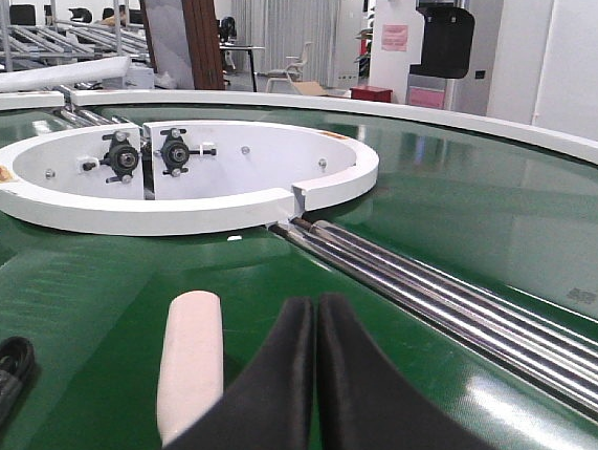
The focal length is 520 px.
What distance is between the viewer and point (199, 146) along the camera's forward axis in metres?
1.155

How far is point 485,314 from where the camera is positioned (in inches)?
19.82

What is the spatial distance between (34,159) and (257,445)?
0.938 m

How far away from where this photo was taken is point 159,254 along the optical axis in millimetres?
600

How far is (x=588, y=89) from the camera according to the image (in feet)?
10.156

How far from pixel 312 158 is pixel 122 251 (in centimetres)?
58.0

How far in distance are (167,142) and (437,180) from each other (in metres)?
0.576

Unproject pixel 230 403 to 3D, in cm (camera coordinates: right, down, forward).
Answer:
(-1.0, 2.6, 7.7)

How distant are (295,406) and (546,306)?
512 mm

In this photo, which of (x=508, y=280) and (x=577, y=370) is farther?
(x=508, y=280)

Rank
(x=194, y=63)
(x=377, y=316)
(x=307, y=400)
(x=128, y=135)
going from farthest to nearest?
(x=194, y=63) > (x=128, y=135) > (x=377, y=316) > (x=307, y=400)

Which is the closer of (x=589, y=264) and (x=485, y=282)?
(x=485, y=282)

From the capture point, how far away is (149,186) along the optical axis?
3.717 feet

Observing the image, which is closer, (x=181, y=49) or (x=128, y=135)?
(x=128, y=135)

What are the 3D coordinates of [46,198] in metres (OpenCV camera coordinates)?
(-0.308, -0.033, 0.646)

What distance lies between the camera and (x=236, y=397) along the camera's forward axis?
7.8 cm

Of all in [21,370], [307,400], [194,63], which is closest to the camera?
[307,400]

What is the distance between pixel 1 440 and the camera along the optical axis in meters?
0.344

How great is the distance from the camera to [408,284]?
0.554 metres

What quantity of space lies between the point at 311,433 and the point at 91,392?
162 mm

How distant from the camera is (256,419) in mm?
71

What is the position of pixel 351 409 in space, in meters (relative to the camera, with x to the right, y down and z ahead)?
(0.007, 0.026, 0.075)

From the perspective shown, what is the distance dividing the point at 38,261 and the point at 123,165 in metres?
0.513
